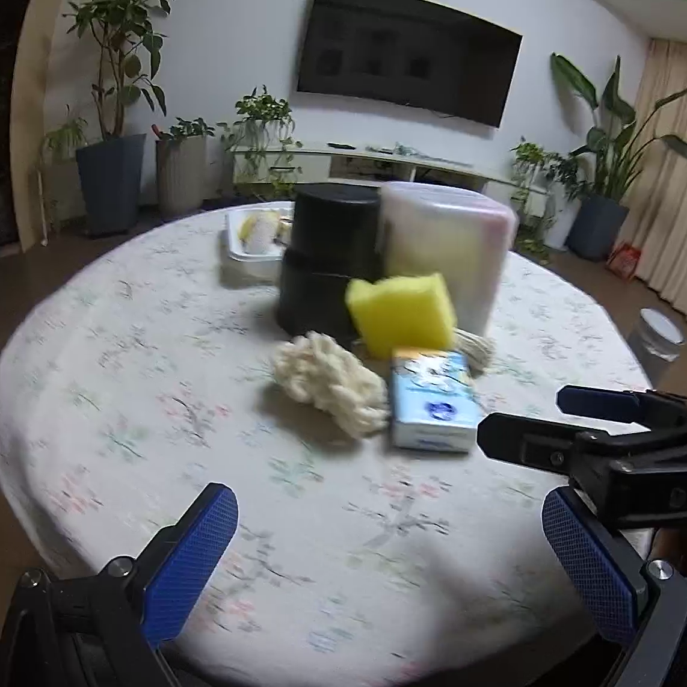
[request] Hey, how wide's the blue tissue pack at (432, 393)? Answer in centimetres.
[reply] 5.5 centimetres
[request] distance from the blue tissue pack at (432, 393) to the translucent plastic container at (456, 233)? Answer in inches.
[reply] 4.9 inches
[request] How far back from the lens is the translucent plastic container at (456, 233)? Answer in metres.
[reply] 0.261 metres
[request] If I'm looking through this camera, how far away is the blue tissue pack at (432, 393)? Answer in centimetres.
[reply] 22.9 centimetres
